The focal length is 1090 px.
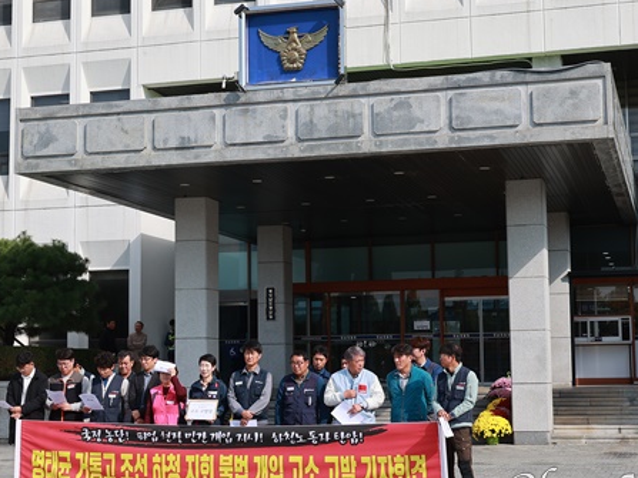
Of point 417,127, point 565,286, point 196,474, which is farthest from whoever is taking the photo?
point 565,286

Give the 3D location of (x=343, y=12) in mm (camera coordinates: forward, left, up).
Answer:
(17922, -398, 3723)

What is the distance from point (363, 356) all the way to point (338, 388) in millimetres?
457

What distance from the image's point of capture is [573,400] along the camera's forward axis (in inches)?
891

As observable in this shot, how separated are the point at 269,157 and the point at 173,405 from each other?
563cm

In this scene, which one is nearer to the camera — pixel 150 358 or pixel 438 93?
pixel 150 358

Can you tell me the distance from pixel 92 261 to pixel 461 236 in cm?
974

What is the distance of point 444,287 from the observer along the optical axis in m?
28.0

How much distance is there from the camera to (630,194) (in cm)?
2227

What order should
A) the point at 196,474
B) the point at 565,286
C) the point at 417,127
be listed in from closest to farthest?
the point at 196,474 < the point at 417,127 < the point at 565,286

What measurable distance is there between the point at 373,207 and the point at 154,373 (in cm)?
1082

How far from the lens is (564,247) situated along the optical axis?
2596 centimetres

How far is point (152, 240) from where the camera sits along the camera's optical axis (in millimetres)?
29026

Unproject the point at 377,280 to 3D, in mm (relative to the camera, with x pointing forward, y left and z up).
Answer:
(28689, -1542, -1091)

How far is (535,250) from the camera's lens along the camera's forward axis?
1973 cm

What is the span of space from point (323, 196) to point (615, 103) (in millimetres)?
6607

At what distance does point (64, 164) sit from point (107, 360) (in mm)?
5984

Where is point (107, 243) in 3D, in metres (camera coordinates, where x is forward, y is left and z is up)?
(28.82, 5.59, -0.11)

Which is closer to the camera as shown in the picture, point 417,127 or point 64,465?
point 64,465

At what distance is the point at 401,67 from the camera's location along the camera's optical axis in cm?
2716

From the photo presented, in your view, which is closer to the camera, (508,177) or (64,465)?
(64,465)

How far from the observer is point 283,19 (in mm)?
18471

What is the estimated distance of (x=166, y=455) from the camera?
1236 cm
